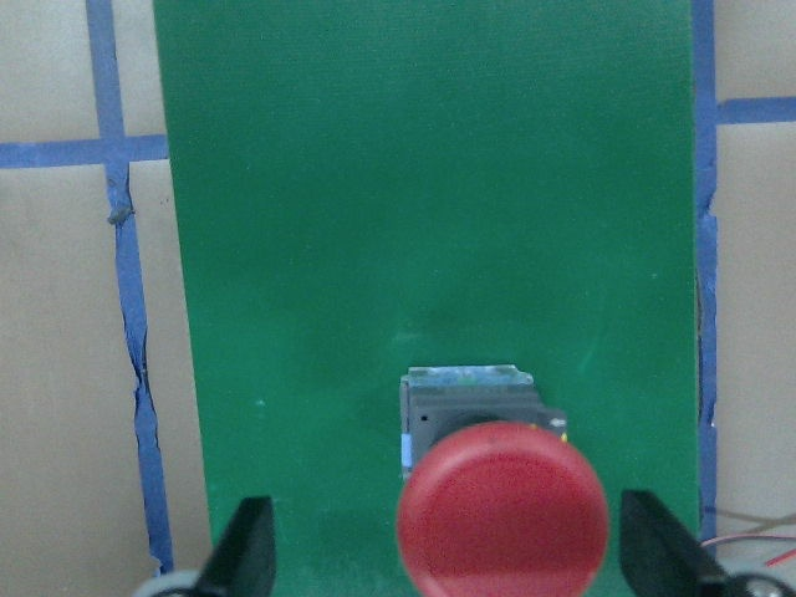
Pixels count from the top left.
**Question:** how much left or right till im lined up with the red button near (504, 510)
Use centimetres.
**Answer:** 1.1 cm right

